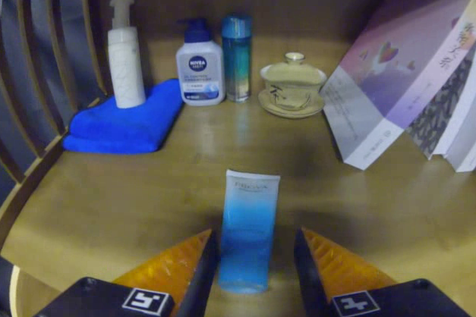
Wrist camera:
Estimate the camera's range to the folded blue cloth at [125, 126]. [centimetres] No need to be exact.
It's about 25 cm away.

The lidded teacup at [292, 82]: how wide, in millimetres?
Roughly 69 mm.

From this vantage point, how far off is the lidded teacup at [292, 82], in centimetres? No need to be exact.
Close to 27 cm.

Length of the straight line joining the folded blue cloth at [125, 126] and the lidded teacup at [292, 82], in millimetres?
approx 201 mm

